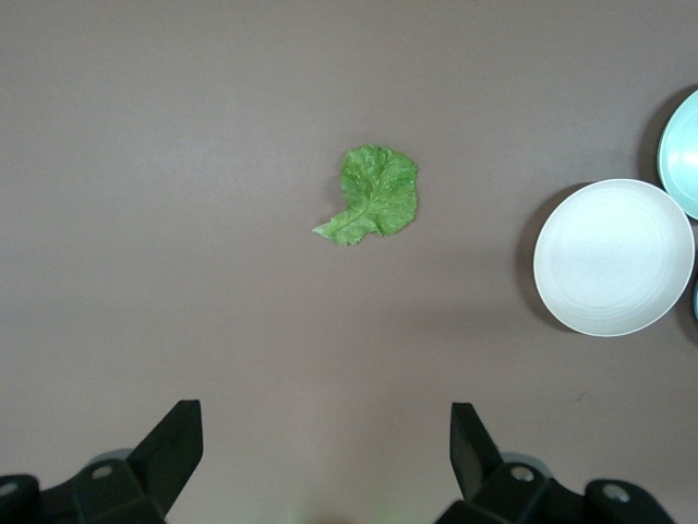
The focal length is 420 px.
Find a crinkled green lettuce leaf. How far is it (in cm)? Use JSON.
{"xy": [378, 177], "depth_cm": 59.7}
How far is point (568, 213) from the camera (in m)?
0.599
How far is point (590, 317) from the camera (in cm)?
61.9
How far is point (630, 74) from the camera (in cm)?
58.1
